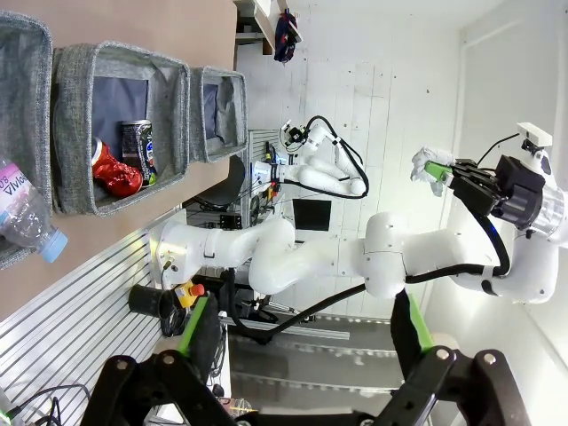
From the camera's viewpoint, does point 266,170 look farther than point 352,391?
No

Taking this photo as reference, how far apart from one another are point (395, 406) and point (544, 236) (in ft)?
1.637

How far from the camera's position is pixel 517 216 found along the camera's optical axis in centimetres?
38.5

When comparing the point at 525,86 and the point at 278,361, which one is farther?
the point at 278,361

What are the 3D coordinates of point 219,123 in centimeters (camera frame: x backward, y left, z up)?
(-90.2, 19.7, 27.6)

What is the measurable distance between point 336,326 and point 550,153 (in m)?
3.185

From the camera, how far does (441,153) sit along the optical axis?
16.43 inches

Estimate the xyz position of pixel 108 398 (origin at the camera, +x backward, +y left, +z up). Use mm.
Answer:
(-76, 54, -55)

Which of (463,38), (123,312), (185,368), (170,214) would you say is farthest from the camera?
(463,38)

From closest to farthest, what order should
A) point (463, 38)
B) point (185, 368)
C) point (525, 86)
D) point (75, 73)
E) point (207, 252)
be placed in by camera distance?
point (185, 368) → point (75, 73) → point (207, 252) → point (525, 86) → point (463, 38)

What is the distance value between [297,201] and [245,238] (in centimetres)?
220.2

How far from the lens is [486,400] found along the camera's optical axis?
0.250 feet

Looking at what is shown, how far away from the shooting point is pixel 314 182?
217.8 centimetres

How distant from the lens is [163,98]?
1.829ft

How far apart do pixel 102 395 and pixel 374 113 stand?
12.114 feet

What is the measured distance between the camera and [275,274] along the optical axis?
2.722 ft

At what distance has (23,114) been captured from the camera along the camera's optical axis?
0.236 metres

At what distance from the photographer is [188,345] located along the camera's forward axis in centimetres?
10.7

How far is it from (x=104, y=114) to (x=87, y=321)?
0.462 meters

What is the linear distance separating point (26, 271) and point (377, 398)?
147.31 inches

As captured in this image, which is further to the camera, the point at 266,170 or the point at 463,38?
the point at 463,38

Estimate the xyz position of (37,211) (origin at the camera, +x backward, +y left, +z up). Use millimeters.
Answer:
(-237, 233, 6)

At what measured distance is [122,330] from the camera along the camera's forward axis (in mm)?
746
